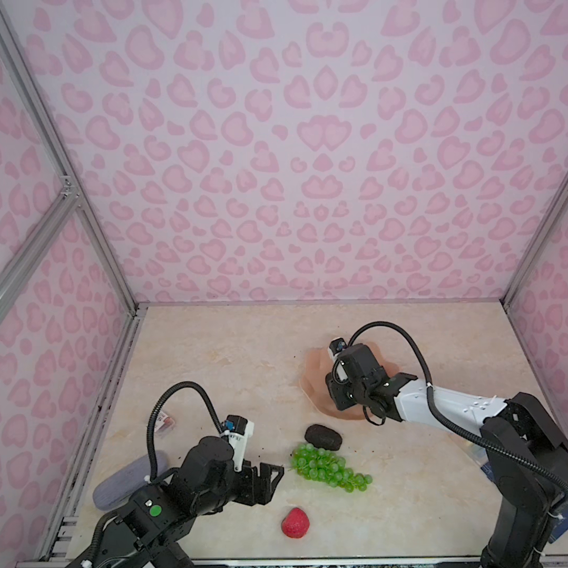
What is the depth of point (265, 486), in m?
0.673
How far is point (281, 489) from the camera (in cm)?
87.0
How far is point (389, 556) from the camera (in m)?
0.769
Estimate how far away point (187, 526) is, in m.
0.561
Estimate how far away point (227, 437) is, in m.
0.664
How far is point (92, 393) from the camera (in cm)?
106.8
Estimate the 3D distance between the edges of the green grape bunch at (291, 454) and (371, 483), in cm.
18.3
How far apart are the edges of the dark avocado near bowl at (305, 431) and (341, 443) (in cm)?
8.7
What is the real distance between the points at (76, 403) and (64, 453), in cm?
12.3
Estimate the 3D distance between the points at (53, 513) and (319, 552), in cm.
60.2
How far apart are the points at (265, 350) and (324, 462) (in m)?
0.380
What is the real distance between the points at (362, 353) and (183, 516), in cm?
40.1
